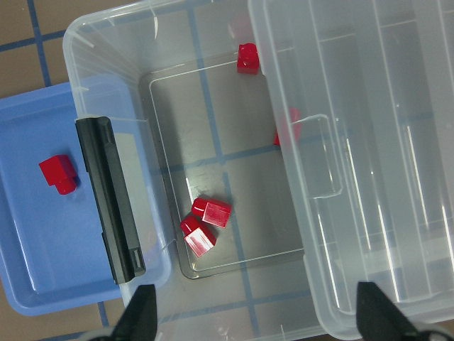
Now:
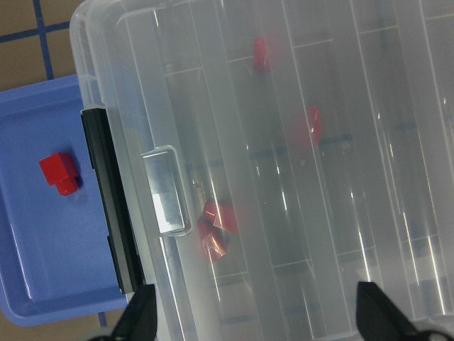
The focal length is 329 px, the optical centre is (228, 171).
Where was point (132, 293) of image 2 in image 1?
[125, 284]
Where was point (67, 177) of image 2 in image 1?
[65, 178]
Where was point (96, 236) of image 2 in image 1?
[94, 232]
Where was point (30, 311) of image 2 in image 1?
[34, 302]
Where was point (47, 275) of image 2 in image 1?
[49, 269]
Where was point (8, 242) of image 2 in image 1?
[13, 238]
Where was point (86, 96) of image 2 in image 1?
[80, 107]
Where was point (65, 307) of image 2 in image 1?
[67, 298]
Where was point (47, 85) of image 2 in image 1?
[45, 92]
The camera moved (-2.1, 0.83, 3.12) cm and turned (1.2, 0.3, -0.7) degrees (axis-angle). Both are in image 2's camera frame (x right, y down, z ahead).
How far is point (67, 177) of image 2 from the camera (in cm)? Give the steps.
Same point in image 1: (65, 178)
Lens distortion: small
With the camera's turn undone = (65, 178) rotated by (-1.2, -0.3, 0.7) degrees = (63, 183)
Shift in y = 183 − 177 = 6 px, too small to triangulate
Depth by eye ≈ 45.4 cm
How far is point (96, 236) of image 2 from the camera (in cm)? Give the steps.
Same point in image 1: (94, 232)
Lens distortion: small
With the camera's turn undone = (94, 232) rotated by (-1.2, -0.3, 0.7) degrees = (91, 238)
Shift in x = 91 − 96 = -5 px, too small to triangulate
Depth by eye ≈ 48.4 cm
